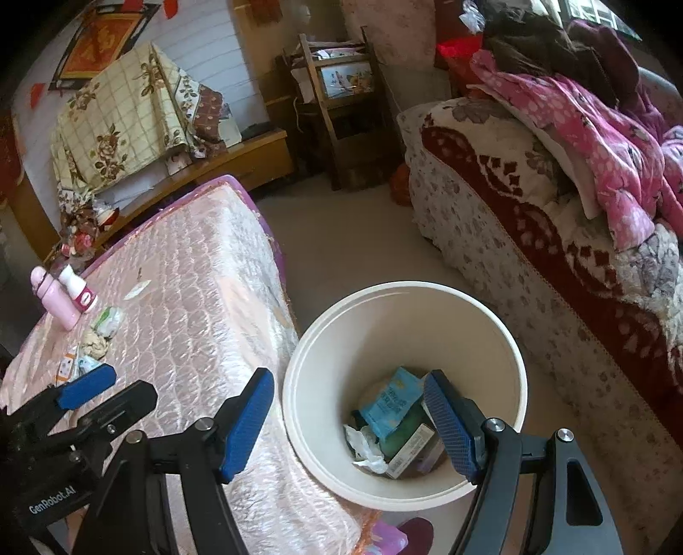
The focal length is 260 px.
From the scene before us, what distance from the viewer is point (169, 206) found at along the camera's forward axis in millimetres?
589

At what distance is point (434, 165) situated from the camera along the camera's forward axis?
0.584 m

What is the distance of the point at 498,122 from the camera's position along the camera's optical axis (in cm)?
36.8

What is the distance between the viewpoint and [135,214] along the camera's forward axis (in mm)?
1055

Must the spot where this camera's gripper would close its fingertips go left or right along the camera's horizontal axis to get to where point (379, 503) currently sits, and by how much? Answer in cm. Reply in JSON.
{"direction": "right", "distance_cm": 2.9}

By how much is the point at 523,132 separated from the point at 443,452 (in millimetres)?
606

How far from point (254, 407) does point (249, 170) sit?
4.613 ft

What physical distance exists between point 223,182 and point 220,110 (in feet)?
3.203

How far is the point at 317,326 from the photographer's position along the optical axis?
12.05 inches

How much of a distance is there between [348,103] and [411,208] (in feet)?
2.051

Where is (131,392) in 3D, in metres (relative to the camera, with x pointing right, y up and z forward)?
(-0.109, -0.046, 0.094)

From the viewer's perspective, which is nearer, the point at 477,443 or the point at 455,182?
the point at 477,443

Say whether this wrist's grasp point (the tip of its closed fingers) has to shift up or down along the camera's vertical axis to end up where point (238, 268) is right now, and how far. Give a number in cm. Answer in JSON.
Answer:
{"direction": "up", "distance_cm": 7.9}

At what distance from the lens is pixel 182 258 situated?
0.345 metres

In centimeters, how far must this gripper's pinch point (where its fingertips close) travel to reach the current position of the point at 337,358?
23.3

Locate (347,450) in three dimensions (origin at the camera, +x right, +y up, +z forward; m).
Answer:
(0.003, -0.236, 0.366)

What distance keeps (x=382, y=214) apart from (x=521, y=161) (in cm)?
76.3

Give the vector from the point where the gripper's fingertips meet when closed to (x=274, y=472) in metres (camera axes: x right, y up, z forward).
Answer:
(-0.050, -0.082, 0.018)

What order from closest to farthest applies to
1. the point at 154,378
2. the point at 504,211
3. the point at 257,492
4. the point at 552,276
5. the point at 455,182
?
the point at 257,492
the point at 154,378
the point at 552,276
the point at 504,211
the point at 455,182

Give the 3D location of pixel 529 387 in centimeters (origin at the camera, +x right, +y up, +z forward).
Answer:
(43.3, -20.3, 48.3)

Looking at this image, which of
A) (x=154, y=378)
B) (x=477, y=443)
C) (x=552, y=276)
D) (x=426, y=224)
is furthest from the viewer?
(x=426, y=224)

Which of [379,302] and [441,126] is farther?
[441,126]

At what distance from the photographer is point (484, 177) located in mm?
420

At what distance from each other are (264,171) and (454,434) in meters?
1.454

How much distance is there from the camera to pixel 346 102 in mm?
1013

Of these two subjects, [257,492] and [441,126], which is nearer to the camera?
[257,492]

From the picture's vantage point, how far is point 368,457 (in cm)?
33.0
